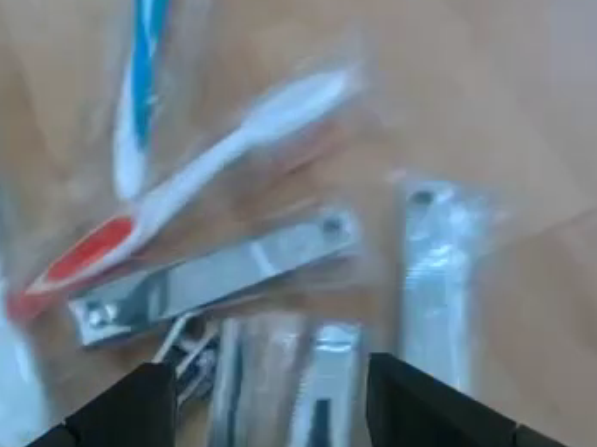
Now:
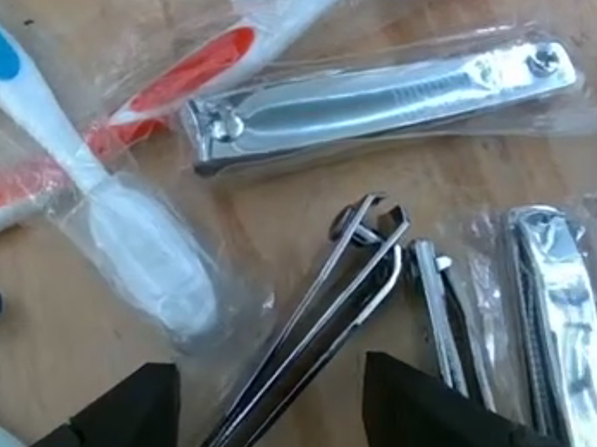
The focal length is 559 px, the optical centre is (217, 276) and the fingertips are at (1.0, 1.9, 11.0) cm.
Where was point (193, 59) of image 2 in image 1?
[87, 242]
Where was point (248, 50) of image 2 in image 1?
[127, 237]
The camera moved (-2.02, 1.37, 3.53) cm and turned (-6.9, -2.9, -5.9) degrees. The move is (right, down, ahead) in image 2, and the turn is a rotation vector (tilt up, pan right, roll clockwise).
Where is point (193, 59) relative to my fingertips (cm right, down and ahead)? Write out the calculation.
In image 1: (87, 242)
Lens distortion: small
With the camera's turn undone = (87, 242) rotated by (6.9, 2.9, 5.9) degrees = (122, 163)
Disparity in y = 163 − 59 = 104 px
Pixels from centre = 163 − 276 = -113 px
Depth = (focal length × move down − pixels from centre × move ahead) / disparity = (559 × 1.37 − (-113) × 3.53) / 104 = (765.83 − (-398.89)) / 104 = 1164.72 / 104 = 11.2 cm
Right of the camera = (x − centre x) × depth / focal length = (193 − 217) × 11.2 / 559 = -0.5 cm
Down from the camera = (y − centre y) × depth / focal length = (59 − 276) × 11.2 / 559 = -4.3 cm
From the fingertips = (right, down, depth) − fingertips = (-0.5, -4.3, 11.2) − (1.0, 1.9, 11.0) = (-1.5, -6.2, 0.2) cm
Is that point where the fingertips would close? no
